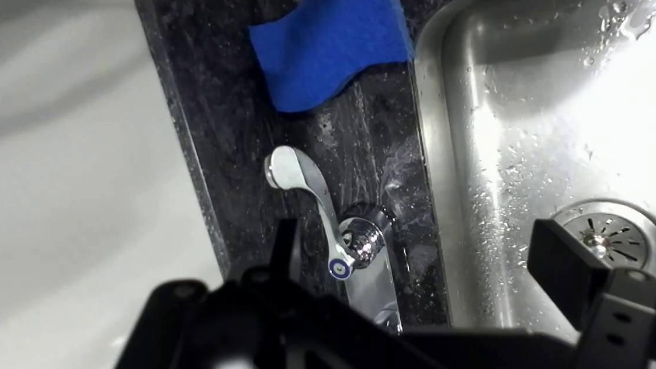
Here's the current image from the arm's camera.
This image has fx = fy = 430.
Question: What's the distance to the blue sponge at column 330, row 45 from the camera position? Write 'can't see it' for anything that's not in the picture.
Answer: 301 millimetres

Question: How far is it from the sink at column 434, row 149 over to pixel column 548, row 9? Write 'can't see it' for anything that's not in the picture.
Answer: 159 millimetres

